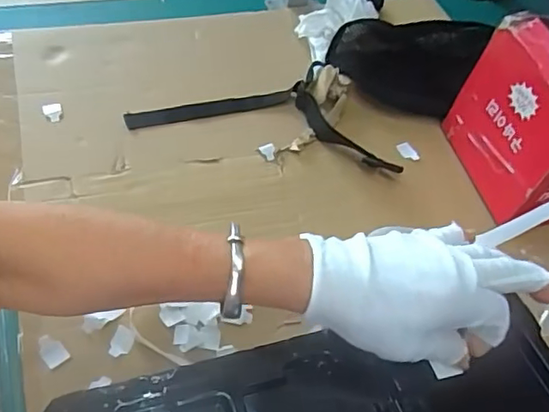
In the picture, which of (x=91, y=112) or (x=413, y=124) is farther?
(x=413, y=124)

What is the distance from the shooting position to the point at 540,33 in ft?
1.71

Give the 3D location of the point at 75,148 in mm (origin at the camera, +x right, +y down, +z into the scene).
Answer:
(-208, -59, 561)

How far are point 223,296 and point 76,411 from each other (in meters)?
0.11

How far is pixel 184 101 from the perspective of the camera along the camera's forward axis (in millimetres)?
629

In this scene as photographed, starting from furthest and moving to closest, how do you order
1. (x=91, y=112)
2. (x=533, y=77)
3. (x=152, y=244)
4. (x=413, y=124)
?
(x=413, y=124) → (x=91, y=112) → (x=533, y=77) → (x=152, y=244)

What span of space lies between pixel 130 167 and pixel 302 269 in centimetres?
29.9

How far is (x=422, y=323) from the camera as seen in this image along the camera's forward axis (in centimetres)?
32.0

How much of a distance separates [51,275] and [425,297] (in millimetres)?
213

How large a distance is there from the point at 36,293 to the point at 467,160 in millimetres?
468

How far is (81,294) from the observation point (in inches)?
12.62

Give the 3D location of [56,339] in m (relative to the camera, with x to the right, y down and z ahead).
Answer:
(-0.177, 0.107, 0.427)

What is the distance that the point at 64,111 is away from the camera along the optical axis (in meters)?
0.59

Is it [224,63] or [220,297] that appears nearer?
[220,297]

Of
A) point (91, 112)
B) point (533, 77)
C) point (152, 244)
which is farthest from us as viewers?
point (91, 112)

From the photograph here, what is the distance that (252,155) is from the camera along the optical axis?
59.1 centimetres

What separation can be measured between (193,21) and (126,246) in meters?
0.49

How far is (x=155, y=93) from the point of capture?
62.6 centimetres

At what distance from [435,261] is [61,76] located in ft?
1.58

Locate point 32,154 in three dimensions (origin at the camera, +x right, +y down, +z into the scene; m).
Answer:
(-0.247, -0.051, 0.546)

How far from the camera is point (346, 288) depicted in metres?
0.31

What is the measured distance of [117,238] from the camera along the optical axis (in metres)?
0.31

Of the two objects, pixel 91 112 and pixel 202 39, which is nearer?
pixel 91 112
